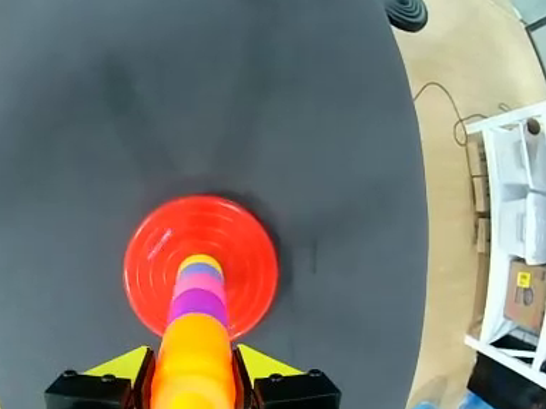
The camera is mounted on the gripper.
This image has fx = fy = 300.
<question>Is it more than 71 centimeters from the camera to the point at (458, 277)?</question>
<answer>Yep.</answer>
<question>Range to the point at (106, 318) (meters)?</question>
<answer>Depth: 0.298 meters.</answer>
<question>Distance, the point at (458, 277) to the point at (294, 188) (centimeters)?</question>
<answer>Roughly 135.9 centimeters in a straight line.</answer>
